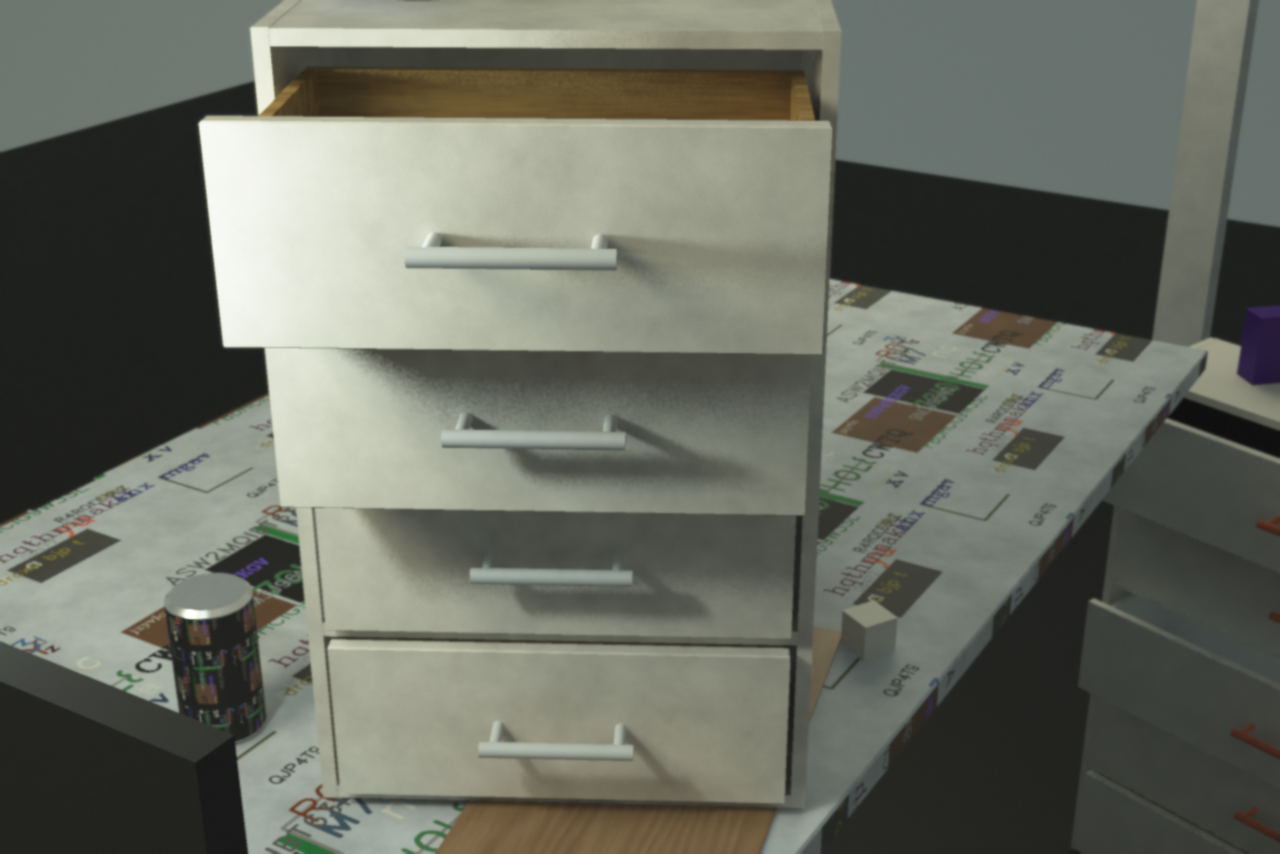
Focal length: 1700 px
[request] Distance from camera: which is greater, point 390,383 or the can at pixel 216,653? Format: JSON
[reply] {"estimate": "can at pixel 216,653"}
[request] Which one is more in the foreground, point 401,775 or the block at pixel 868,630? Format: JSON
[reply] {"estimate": "point 401,775"}
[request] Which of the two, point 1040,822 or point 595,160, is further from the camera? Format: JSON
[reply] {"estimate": "point 1040,822"}
